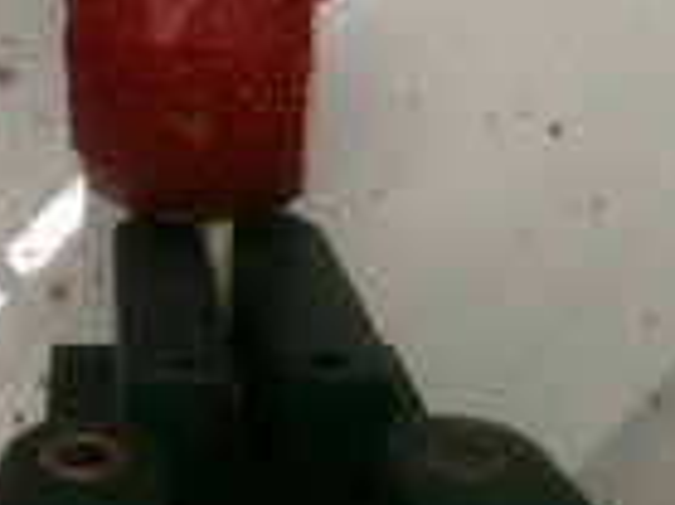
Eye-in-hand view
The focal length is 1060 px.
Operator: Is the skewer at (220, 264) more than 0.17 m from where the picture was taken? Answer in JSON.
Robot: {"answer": false}
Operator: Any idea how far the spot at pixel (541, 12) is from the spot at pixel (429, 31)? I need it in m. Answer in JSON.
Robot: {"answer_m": 0.014}
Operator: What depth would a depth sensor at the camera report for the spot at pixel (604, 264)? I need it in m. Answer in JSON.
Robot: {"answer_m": 0.130}
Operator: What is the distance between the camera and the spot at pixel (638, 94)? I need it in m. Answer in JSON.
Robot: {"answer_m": 0.135}
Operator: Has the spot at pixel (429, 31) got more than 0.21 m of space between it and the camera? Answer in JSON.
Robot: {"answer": false}
